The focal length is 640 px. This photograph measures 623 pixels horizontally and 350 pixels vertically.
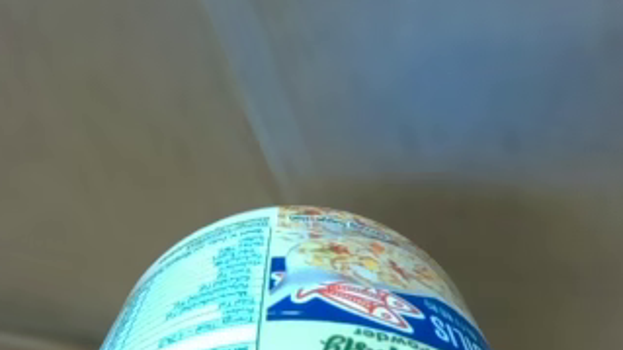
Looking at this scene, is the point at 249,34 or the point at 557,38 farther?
the point at 249,34

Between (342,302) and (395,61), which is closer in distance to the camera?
(342,302)

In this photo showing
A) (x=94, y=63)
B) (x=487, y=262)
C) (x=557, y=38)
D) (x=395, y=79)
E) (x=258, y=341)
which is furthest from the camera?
(x=487, y=262)

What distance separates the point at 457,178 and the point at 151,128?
9.8cm

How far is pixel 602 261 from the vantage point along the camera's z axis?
20.1cm

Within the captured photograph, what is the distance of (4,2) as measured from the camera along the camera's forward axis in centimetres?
18.5

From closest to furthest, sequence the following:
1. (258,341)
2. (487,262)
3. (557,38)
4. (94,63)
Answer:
(258,341) → (557,38) → (94,63) → (487,262)

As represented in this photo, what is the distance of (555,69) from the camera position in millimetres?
153

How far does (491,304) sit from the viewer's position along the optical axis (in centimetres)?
23.2

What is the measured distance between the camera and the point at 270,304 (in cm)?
7.2

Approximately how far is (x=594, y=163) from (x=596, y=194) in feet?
0.043

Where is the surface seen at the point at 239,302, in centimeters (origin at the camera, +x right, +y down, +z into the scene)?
(-0.8, 1.5, 7.3)

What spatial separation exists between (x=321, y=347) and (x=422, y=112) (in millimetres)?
117

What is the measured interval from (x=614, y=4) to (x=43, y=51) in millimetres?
157

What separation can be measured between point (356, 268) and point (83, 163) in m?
0.174

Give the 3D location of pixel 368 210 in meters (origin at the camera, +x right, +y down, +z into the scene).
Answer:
(0.019, 0.012, 0.209)

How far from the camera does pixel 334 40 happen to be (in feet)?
0.533

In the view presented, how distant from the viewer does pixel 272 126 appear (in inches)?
7.52

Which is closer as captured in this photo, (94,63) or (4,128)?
(94,63)

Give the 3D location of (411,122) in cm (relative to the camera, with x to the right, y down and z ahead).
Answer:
(2.8, -1.4, 17.6)

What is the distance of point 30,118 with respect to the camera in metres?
0.220

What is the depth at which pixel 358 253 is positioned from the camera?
8.7 centimetres

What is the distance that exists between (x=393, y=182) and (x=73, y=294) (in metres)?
0.189
